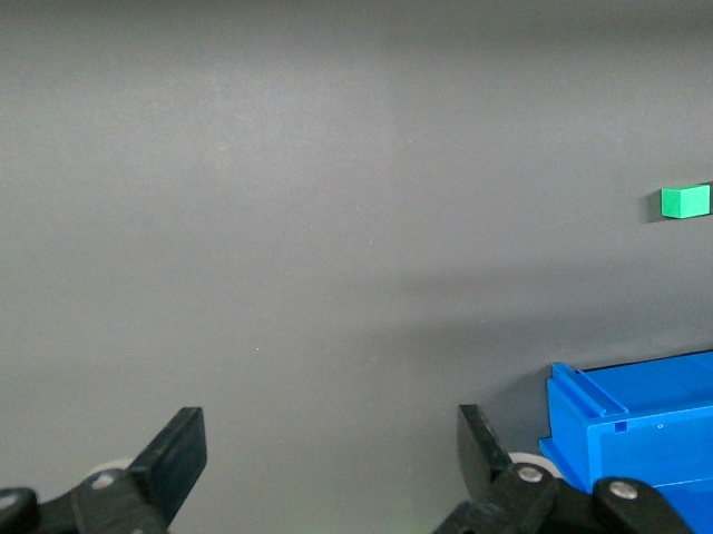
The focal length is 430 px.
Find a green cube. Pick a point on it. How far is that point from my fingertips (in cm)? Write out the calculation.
Where the fingertips would meet: at (332, 434), depth ≈ 16.4 cm
Green cube: at (686, 200), depth ≈ 52.0 cm
Forward = object depth − fingertip depth = 52.0 − 16.4 = 35.6 cm
Right of the fingertips ≈ 40.8 cm
Down from the fingertips ≈ -14.9 cm
Straight-line distance = √(forward² + right² + down²) = √(35.6² + 40.8² + (-14.9)²) = 56.2 cm
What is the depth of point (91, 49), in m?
0.512
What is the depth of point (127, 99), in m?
0.524
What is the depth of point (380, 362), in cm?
59.8
